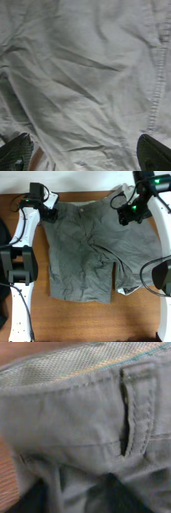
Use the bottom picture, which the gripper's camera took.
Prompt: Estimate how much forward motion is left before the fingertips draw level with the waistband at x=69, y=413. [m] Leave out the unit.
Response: 0.033

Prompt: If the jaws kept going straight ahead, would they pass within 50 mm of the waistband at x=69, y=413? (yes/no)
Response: yes

